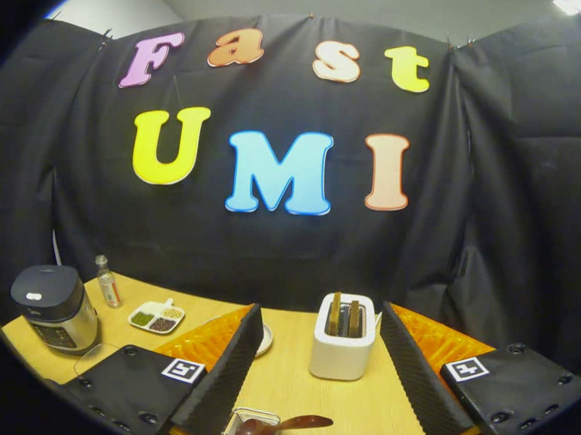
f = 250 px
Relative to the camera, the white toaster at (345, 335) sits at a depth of 40 cm.
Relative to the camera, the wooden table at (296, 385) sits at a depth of 40 cm.
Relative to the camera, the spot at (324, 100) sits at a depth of 76 cm.
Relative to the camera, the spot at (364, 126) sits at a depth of 77 cm.
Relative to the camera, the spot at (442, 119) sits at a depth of 76 cm.
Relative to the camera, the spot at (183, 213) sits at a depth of 79 cm.
